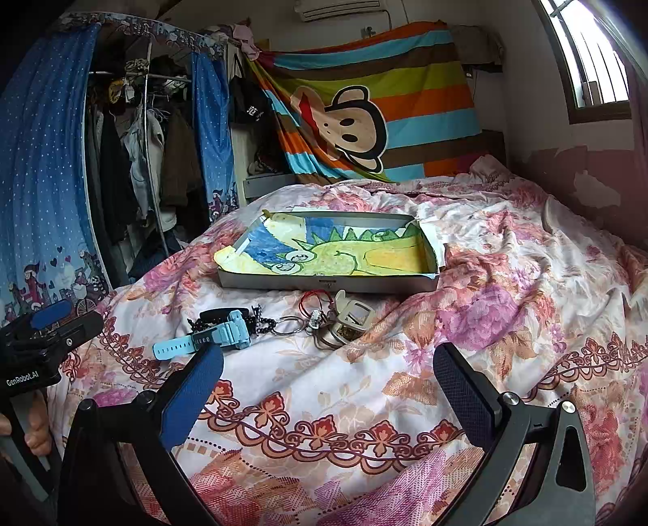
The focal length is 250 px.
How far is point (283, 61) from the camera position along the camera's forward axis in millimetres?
1296

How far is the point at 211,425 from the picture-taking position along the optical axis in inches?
5.89

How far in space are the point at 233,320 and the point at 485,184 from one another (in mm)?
1535

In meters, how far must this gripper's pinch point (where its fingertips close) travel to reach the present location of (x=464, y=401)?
0.077

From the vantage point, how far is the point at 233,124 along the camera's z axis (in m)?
1.302

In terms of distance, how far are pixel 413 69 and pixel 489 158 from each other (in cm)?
82.7

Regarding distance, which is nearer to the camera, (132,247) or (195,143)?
(195,143)

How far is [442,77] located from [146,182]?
6.499ft

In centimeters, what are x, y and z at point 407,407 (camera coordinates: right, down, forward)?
(6.9, 11.4, 18.0)

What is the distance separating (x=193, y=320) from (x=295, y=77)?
178.9cm

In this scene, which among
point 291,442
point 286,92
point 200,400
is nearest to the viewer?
point 200,400

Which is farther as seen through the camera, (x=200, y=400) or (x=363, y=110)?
(x=363, y=110)

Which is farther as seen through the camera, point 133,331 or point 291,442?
point 133,331

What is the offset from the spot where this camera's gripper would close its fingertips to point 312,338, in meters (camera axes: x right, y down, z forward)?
(-0.017, 0.039, 0.152)

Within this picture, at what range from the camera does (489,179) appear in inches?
47.26

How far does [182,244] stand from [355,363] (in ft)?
4.447

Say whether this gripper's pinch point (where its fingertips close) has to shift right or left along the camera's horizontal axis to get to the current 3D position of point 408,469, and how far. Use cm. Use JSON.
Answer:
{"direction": "right", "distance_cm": 4.9}

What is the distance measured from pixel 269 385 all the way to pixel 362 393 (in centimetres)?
7.9

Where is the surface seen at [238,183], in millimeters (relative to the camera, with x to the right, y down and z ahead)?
(-580, -599, 1512)

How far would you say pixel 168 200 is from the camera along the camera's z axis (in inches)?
37.70

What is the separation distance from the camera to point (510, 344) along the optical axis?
0.647 ft

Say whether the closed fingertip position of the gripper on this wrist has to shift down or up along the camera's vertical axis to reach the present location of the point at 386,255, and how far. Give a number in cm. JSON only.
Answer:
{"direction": "up", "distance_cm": 6.8}

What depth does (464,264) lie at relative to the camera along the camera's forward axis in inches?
14.24

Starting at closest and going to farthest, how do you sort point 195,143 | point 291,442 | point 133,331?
point 291,442
point 133,331
point 195,143

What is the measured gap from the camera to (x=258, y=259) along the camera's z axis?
0.444 meters

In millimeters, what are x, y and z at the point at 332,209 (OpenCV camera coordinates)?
(17, -169, 646)

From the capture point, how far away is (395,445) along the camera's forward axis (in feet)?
0.481
